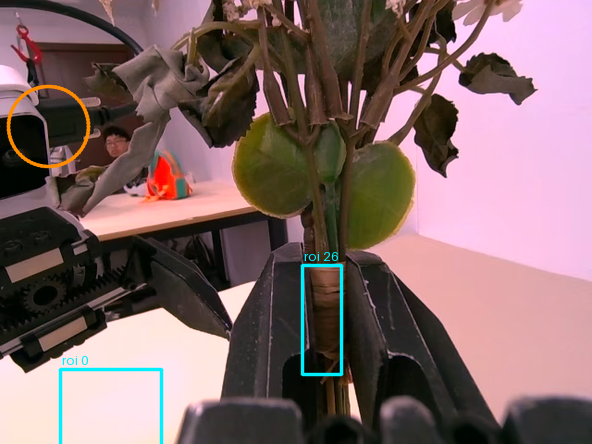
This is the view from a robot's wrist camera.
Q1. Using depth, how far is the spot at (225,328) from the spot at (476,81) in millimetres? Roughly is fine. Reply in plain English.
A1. Estimated: 123 millimetres.

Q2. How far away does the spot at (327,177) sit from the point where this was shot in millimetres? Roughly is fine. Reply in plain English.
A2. Maybe 93 millimetres.

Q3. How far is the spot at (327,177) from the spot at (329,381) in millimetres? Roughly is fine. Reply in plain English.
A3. 50 millimetres or so.

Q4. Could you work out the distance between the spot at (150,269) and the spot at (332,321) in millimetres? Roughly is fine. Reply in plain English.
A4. Looks like 103 millimetres.

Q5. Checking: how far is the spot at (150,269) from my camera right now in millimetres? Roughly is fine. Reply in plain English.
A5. Around 160 millimetres.

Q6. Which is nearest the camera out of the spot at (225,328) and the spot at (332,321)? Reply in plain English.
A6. The spot at (332,321) is nearer.

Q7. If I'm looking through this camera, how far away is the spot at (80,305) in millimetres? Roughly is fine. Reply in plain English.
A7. Roughly 158 millimetres from the viewpoint.

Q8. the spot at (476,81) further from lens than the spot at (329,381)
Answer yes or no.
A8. yes

